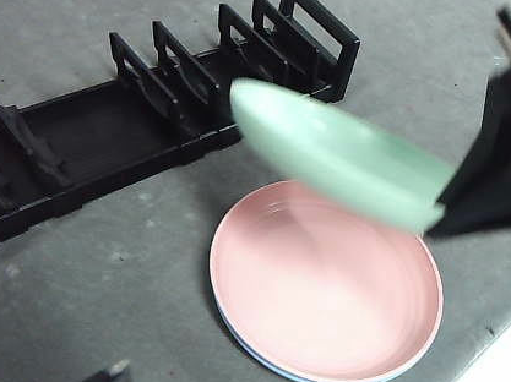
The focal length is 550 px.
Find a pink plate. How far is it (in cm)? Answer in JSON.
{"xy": [326, 290], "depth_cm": 48.1}
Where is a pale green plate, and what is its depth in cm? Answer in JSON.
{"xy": [332, 168], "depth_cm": 34.7}
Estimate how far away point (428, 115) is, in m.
0.665
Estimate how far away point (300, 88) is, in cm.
60.9
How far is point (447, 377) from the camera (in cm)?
47.0
